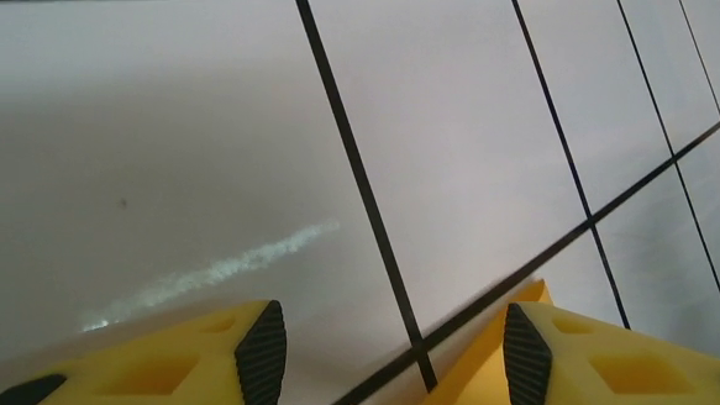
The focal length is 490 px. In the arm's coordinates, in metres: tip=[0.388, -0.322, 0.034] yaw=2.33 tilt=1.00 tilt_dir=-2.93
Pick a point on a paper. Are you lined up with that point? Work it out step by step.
Paper: pixel (483, 395)
Going straight down, the gripper lands at: (327, 322)
Gap right in the picture ≈ 0.050 m
Gap up in the picture ≈ -0.020 m
Picture right, in the arm's axes = (cos(yaw), sin(yaw)) = (cos(2.33), sin(2.33)) = (-0.688, 0.725)
Picture up, in the arm's axes = (-sin(yaw), cos(yaw)) = (-0.725, -0.688)
Move = gap right · picture right + gap up · picture up = 0.050 · (-0.688, 0.725) + (-0.020) · (-0.725, -0.688) = (-0.020, 0.050) m
New position = tip + move = (0.388, -0.322) + (-0.020, 0.050) = (0.368, -0.272) m
Distance to move = √((-0.020)² + 0.050²) = 0.054 m
Lined up (within 0.02 m)? 0.054 ≥ 0.02, so no
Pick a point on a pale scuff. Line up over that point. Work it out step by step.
Pale scuff: pixel (206, 273)
Going straight down, the gripper lands at: (327, 322)
Gap right in the picture ≈ -0.029 m
Gap up in the picture ≈ 0.009 m
Picture right, in the arm's axes = (cos(yaw), sin(yaw)) = (cos(2.33), sin(2.33)) = (-0.688, 0.725)
Picture up, in the arm's axes = (-sin(yaw), cos(yaw)) = (-0.725, -0.688)
Move = gap right · picture right + gap up · picture up = -0.029 · (-0.688, 0.725) + 0.009 · (-0.725, -0.688) = (0.013, -0.027) m
New position = tip + move = (0.388, -0.322) + (0.013, -0.027) = (0.401, -0.349) m
Distance to move = √(0.013² + (-0.027)²) = 0.030 m
Lined up already (within 0.02 m)? 0.030 ≥ 0.02, so no
